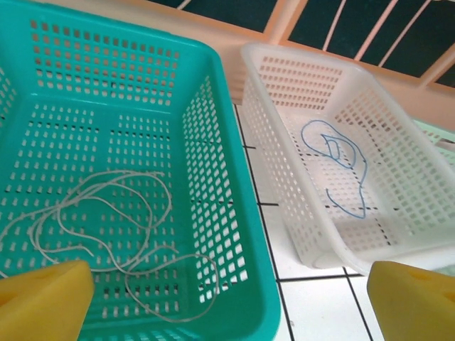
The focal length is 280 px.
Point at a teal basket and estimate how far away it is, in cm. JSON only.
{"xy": [214, 214], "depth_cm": 27.0}
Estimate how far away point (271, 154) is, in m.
0.365
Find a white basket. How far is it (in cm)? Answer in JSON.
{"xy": [281, 163], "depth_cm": 33.8}
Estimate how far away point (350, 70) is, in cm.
49.5
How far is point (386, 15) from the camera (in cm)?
43.7
